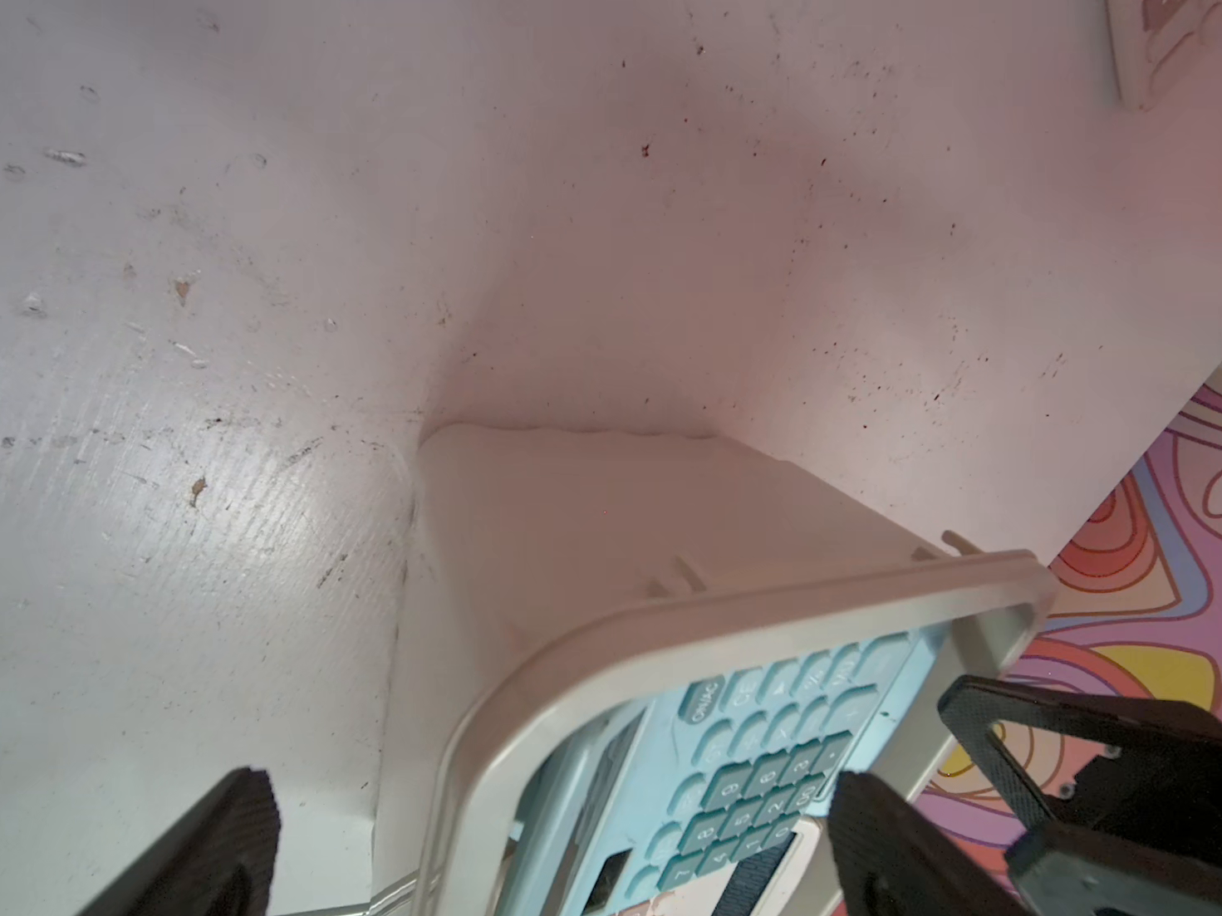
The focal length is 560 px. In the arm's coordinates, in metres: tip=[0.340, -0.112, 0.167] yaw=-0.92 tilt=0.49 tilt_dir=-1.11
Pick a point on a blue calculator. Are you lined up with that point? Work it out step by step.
Blue calculator: at (682, 783)
Spot straight below the gripper: (555, 750)
Gap right in the picture: about 0.044 m
Gap up in the picture: about -0.060 m
Picture right, in the arm's axes = (cos(yaw), sin(yaw)) = (cos(-0.92), sin(-0.92)) = (0.606, -0.796)
Picture up, in the arm's axes = (-sin(yaw), cos(yaw)) = (0.796, 0.606)
Move = gap right * picture right + gap up * picture up = 0.044 * (0.606, -0.796) + (-0.060) * (0.796, 0.606) = (-0.021, -0.071) m
Goal = tip + move = (0.340, -0.112) + (-0.021, -0.071) = (0.319, -0.183) m
Length of the move = sqrt((-0.021)^2 + (-0.071)^2) = 0.074 m
Lined up (within 0.02 m)? 0.074 >= 0.02, so no
